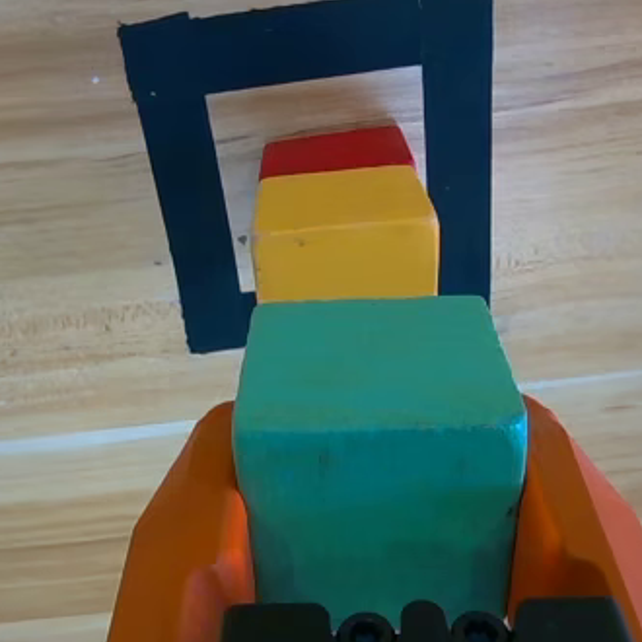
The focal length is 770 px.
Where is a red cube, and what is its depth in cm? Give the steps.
Position in the image: (337, 150)
Opposite edges: (264, 156), (409, 146)
Apparent span = sqrt((409 - 264)^2 + (156 - 146)^2) = 145 px
Actual span ≈ 4.1 cm
Depth = focal length * actual span / apparent span = 770 * 4.1 / 145 = 21.8 cm
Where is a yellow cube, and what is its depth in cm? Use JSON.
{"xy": [347, 234], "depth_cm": 15.6}
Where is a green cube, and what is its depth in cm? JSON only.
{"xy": [376, 440], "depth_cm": 10.5}
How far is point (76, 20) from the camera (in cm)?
20.7
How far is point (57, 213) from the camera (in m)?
0.23
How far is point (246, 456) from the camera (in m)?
0.11
